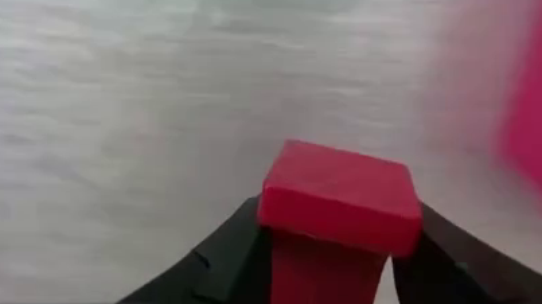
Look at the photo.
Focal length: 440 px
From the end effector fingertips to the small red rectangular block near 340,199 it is 2.8 cm.
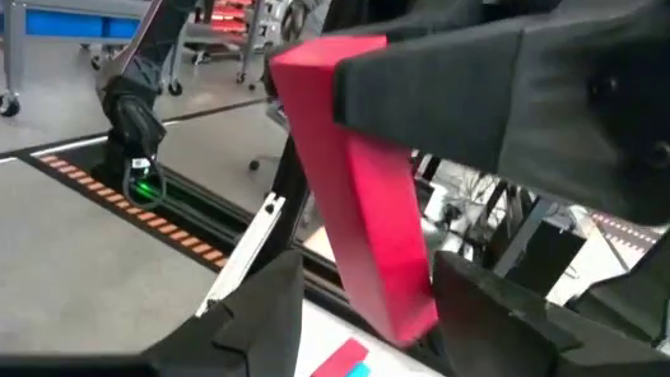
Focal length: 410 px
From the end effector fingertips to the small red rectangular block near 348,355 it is 33.1 cm.
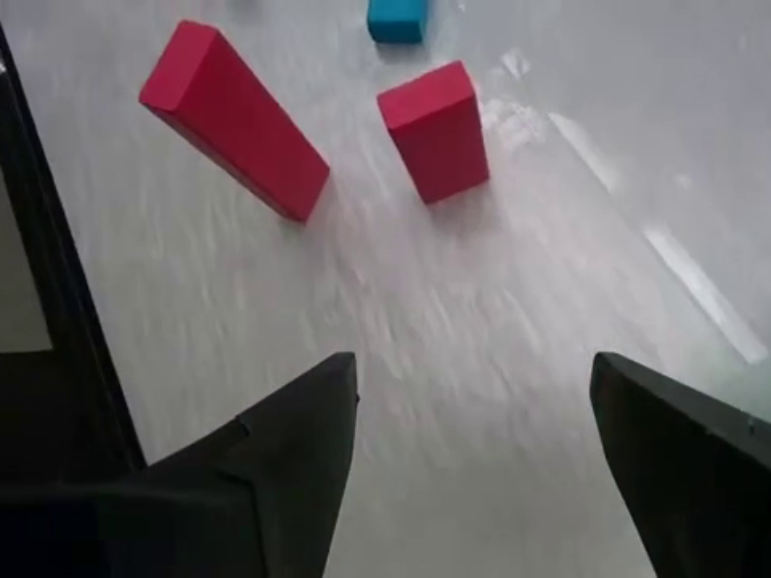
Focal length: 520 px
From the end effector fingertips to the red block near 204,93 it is 12.0 cm.
